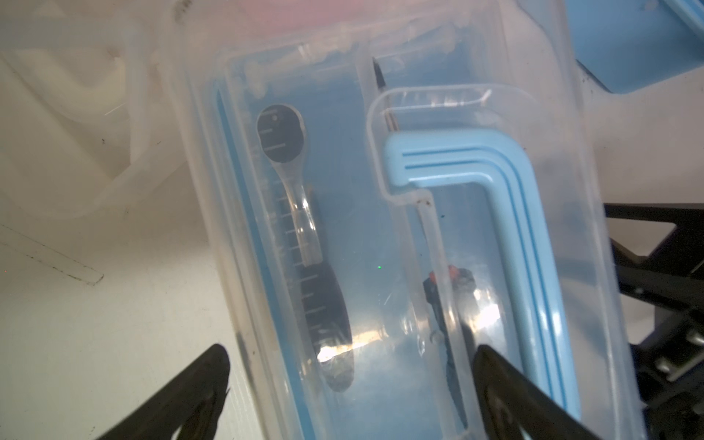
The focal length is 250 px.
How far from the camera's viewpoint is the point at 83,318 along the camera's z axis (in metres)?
0.189

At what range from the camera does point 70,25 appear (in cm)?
17.8

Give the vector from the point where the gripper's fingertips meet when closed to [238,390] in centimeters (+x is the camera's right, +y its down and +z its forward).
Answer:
(-9.3, 8.1, 10.6)

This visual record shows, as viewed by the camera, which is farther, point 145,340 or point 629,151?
point 629,151

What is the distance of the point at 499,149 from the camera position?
82 millimetres

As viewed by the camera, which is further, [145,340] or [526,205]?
[145,340]

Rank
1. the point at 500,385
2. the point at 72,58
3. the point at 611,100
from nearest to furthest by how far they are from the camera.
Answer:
1. the point at 500,385
2. the point at 72,58
3. the point at 611,100

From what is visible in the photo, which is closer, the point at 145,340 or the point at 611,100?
the point at 145,340

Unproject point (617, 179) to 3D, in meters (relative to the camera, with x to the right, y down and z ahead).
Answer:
(0.248, -0.034, 0.229)

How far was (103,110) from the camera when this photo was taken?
0.183 metres

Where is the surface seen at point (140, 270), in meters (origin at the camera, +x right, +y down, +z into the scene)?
(-0.164, 0.038, 0.192)

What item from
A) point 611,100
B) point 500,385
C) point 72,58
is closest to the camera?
point 500,385

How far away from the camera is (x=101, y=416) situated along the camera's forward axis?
0.630 ft

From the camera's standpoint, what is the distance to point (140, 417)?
0.061 meters

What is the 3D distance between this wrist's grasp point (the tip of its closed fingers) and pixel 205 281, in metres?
0.154

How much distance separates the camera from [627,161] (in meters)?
0.229

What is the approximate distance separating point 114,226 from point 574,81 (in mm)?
399

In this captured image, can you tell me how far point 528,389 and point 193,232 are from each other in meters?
0.218

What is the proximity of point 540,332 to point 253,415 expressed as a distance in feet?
0.725

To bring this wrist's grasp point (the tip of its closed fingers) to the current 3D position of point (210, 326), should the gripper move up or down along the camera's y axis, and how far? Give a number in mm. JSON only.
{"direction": "down", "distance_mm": 31}

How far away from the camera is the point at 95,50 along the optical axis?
18.1 centimetres

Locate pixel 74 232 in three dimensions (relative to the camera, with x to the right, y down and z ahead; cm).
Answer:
(-20.9, 1.0, 18.6)

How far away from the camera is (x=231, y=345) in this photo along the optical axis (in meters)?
0.200

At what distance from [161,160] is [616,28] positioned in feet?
1.194

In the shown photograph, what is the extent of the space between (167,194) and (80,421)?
0.586ft

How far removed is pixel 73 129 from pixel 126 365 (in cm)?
17.2

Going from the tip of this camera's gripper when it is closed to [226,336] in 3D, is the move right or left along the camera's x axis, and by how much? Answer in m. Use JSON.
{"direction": "left", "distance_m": 0.101}
